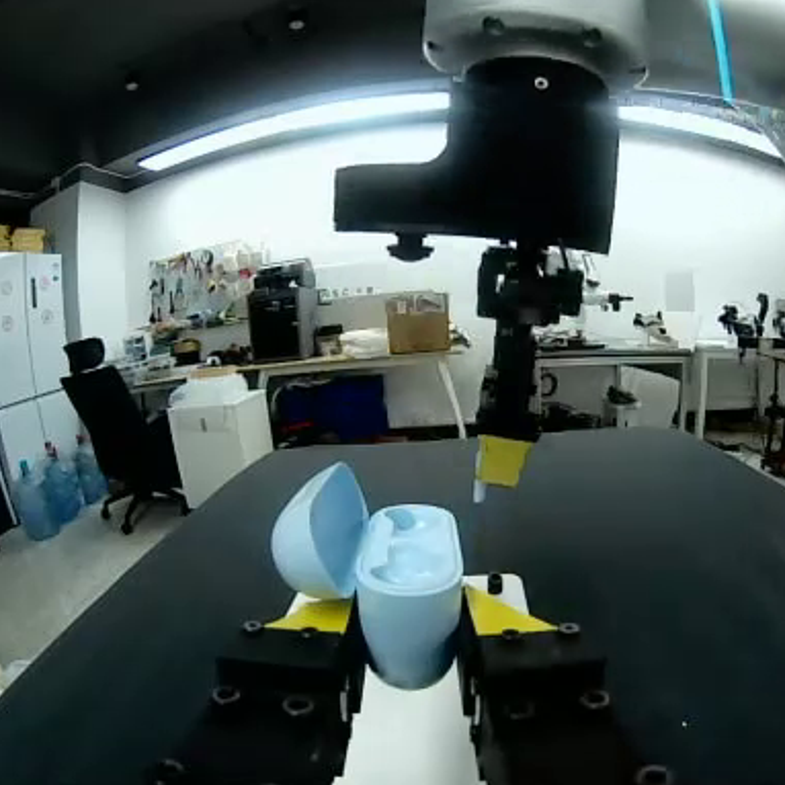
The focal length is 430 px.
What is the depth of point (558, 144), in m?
0.12
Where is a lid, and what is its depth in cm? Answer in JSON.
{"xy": [320, 523], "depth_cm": 10.0}
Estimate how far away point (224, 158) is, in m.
2.84
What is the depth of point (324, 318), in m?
2.98
